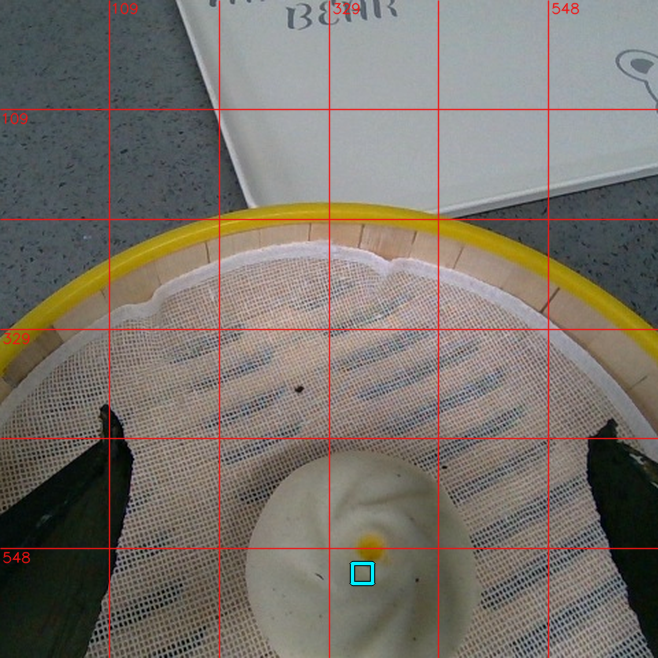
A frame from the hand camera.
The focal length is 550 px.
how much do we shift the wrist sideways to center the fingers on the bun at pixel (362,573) right: 0.004 m
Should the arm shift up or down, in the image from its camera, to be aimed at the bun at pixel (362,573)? down
